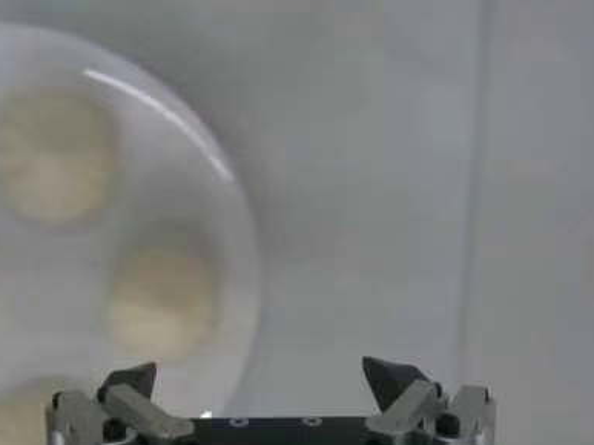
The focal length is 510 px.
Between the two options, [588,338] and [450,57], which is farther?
[588,338]

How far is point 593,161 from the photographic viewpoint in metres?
0.591

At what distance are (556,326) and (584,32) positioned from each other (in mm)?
315

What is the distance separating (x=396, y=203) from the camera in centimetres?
46.5

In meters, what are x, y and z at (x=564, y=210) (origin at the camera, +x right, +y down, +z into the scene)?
(0.280, -0.011, 0.569)

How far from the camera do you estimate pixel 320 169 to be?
0.428m

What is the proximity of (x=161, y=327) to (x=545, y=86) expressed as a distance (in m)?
0.460

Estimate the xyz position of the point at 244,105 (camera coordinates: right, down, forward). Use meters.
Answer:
(-0.042, -0.091, 0.397)

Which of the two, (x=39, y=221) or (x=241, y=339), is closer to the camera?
(x=39, y=221)

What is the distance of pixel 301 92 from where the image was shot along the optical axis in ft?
1.383

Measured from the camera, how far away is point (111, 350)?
1.101ft

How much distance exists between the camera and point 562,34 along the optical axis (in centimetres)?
57.3

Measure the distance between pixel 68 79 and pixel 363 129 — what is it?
0.797 ft

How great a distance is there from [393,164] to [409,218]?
5.0cm

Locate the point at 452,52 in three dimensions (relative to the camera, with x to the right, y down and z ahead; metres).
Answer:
(0.142, -0.157, 0.501)

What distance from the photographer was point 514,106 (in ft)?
1.766

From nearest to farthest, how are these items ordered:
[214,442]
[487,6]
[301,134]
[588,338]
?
1. [214,442]
2. [301,134]
3. [487,6]
4. [588,338]

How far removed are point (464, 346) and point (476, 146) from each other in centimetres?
19.3

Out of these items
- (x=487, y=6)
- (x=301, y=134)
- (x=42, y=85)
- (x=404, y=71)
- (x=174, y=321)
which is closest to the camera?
(x=42, y=85)

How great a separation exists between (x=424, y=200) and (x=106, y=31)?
30.3 centimetres

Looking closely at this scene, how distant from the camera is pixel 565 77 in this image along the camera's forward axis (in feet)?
1.886

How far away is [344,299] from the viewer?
17.20 inches

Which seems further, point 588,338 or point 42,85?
point 588,338
